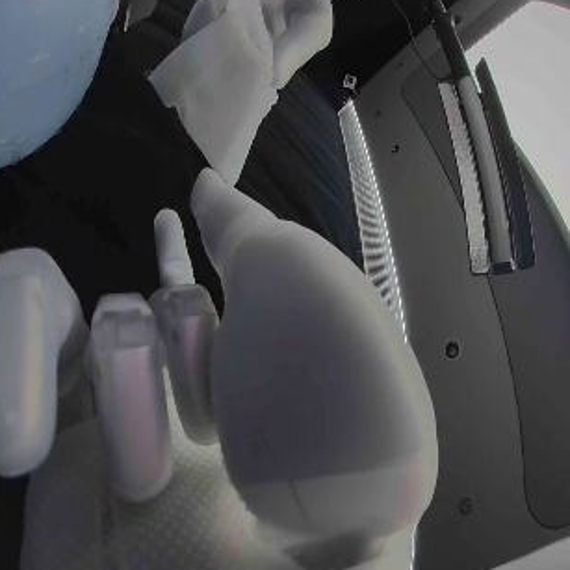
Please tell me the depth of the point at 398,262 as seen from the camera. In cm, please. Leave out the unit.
164.9
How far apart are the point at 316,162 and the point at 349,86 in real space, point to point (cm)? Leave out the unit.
130.9
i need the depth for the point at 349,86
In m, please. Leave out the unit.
2.388
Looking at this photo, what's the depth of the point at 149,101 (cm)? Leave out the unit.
77.1
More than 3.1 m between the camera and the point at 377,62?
No.
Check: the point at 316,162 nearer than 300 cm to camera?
Yes.
